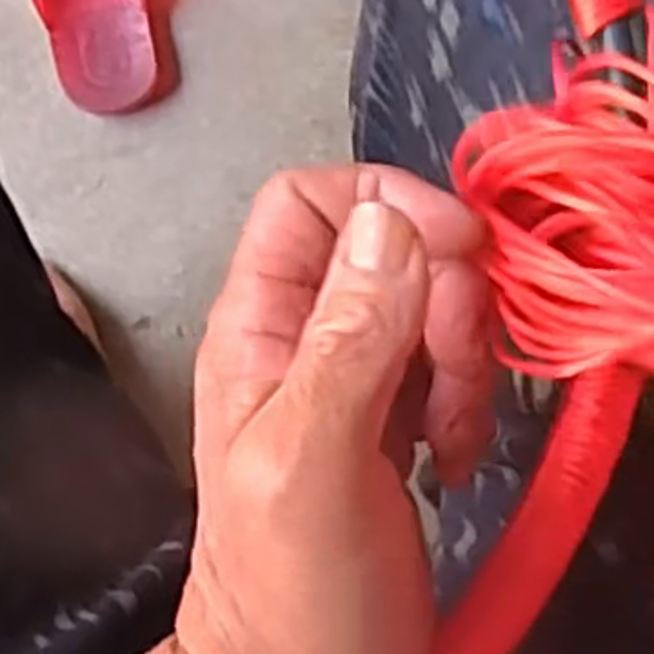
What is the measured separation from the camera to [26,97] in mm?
775

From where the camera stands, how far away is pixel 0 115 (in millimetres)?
779

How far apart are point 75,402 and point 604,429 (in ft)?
0.703

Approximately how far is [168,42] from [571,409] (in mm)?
559

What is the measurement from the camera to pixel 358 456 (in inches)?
8.98

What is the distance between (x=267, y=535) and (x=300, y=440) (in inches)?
0.80

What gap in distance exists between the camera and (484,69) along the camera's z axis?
0.375 metres

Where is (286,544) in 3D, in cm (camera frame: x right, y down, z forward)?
(-0.8, 4.2, 22.5)

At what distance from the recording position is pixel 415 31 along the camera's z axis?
0.397 metres

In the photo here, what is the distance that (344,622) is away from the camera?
23.1 cm

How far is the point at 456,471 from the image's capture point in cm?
29.1

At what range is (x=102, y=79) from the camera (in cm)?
76.3

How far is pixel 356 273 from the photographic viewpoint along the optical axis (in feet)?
0.791

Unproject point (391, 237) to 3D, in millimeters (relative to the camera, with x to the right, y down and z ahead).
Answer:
(13, -19, 239)

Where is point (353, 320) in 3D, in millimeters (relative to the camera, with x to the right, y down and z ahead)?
(5, -1, 233)
